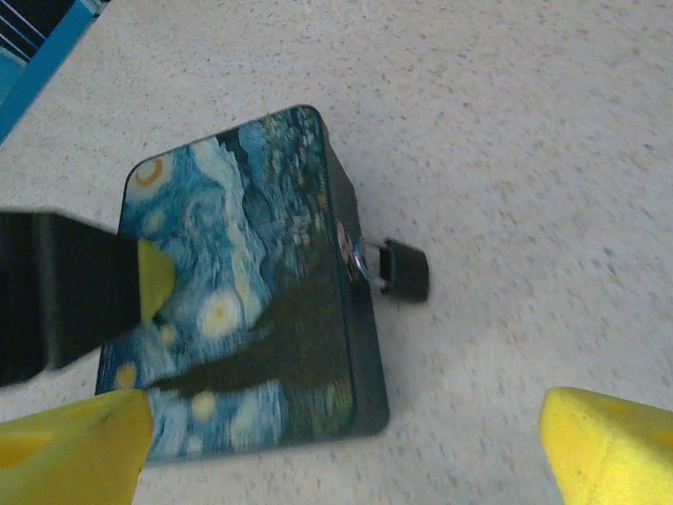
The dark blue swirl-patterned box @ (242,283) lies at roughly 193 mm from the camera.
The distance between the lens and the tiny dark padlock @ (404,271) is 224 mm.
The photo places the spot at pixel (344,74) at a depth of 334 mm.
